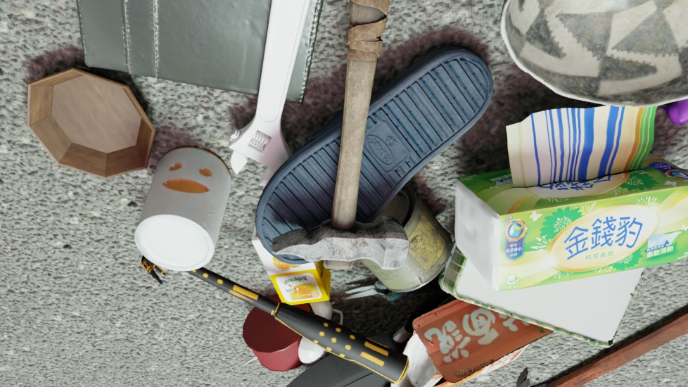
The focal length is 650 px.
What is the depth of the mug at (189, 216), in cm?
66.8
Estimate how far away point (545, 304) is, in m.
0.67
